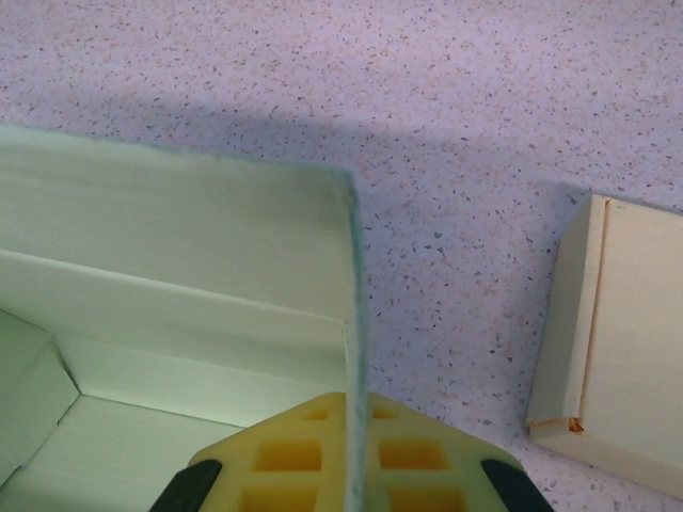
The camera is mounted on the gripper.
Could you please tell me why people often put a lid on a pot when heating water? A lid traps heat and steam, so the water heats up faster and uses less energy.
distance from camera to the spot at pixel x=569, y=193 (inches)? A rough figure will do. about 9 inches
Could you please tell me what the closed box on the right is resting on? The closed box is resting on a pale, speckled surface.
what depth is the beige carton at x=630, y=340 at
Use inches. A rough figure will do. about 6 inches
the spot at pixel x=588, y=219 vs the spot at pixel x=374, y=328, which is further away the spot at pixel x=374, y=328
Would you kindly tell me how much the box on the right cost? Sorry, the photo can't tell me that.
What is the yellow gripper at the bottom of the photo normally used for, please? Grasping and holding objects.
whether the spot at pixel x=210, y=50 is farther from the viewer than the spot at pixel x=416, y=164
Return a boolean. true
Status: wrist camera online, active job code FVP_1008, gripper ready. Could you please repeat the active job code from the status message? The active job code is FVP_1008.
